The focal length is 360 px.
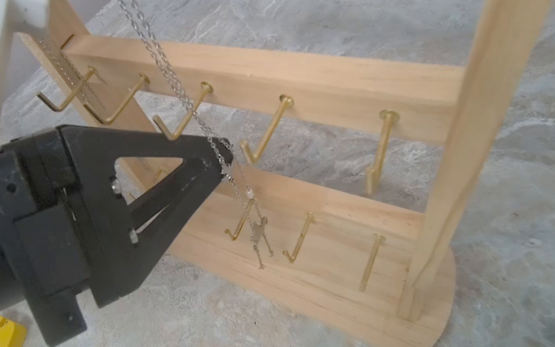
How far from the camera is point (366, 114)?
0.438 feet

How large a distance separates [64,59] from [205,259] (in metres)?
0.182

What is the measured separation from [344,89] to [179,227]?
3.51 inches

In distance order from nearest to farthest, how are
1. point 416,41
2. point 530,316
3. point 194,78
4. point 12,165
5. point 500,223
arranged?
point 12,165
point 194,78
point 530,316
point 500,223
point 416,41

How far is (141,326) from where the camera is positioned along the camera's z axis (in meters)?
0.294

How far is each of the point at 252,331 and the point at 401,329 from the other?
10.6 centimetres

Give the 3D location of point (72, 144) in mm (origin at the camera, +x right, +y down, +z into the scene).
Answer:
(-77, -10, 125)

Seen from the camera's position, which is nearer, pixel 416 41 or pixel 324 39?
pixel 416 41

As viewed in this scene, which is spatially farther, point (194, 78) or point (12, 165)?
point (194, 78)

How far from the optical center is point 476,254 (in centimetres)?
27.9

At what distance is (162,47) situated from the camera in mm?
176

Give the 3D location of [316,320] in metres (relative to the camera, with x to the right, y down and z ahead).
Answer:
(0.027, 0.102, 0.273)

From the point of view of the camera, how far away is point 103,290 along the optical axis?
0.134 metres

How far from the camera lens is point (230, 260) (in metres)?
0.298

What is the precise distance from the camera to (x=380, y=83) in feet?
0.407

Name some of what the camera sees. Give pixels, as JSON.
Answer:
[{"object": "thin silver necklace", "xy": [131, 9]}]

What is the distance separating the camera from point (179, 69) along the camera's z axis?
16.5cm

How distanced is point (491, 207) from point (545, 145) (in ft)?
0.225
